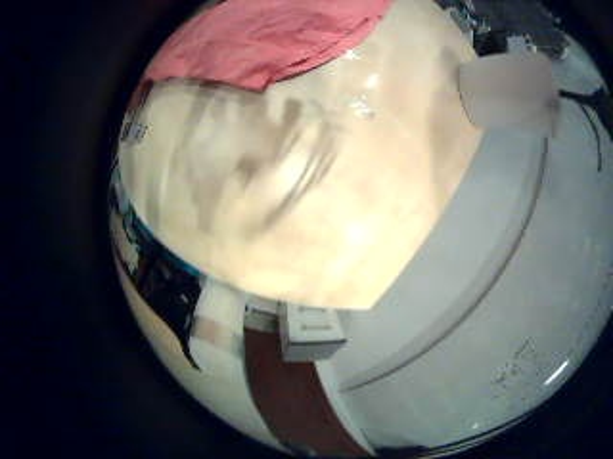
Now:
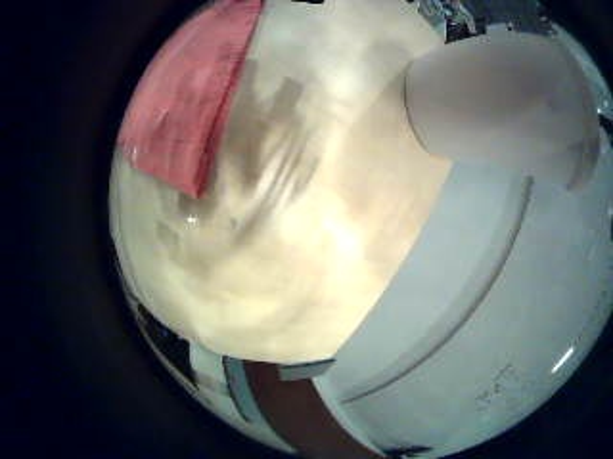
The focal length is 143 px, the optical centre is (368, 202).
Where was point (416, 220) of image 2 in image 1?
[461, 169]
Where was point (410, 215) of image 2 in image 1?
[458, 162]
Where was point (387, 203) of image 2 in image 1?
[448, 145]
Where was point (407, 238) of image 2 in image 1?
[454, 180]
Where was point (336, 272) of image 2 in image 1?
[414, 185]
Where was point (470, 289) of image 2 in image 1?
[489, 266]
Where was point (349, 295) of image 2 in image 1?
[414, 217]
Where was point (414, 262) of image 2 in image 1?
[437, 242]
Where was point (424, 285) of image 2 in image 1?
[446, 263]
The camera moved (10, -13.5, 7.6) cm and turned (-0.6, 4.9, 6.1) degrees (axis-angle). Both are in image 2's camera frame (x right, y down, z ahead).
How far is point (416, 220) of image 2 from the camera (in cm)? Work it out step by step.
In image 1: (461, 169)
Lens distortion: too large to triangulate
Estimated depth ~ 23.7 cm
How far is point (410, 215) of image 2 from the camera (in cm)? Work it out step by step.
In image 1: (458, 162)
Lens distortion: too large to triangulate
Estimated depth ~ 22.4 cm
